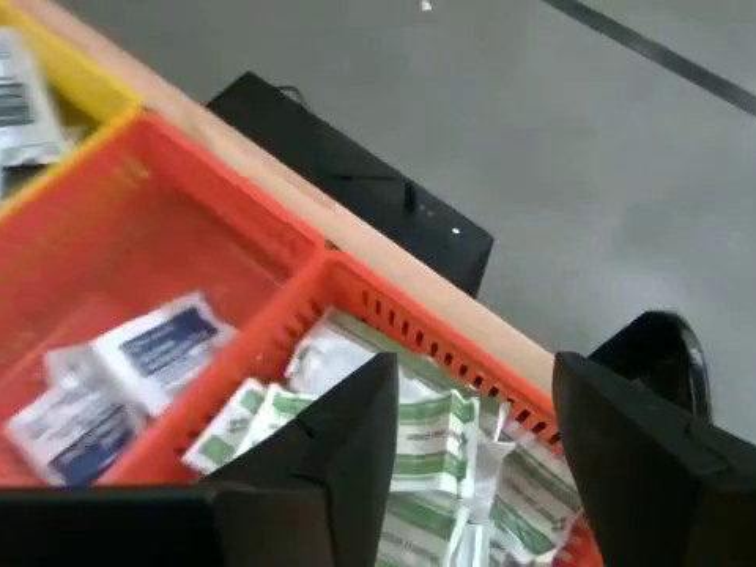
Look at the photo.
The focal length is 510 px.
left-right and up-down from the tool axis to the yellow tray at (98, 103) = Left: 0.172 m, up: 0.051 m.
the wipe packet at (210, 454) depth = 0.170 m.
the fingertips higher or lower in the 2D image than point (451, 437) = Higher.
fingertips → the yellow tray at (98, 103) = 0.243 m.
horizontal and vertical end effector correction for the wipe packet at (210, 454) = Left: 0.085 m, down: 0.057 m.
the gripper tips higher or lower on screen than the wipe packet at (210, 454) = Higher.
